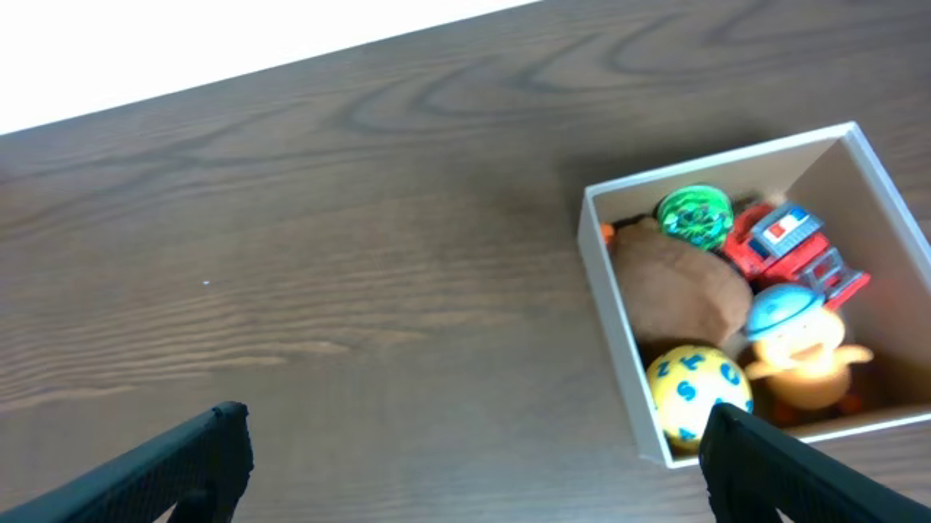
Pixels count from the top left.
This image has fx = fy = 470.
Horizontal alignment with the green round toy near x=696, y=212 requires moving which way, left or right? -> right
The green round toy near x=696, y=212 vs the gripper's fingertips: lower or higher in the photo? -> higher
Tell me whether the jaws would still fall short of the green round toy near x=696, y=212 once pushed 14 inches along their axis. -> no
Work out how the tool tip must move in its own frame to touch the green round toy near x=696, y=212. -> right: 6.6 inches, down: 1.9 inches and forward: 10.2 inches
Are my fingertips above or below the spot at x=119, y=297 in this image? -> below
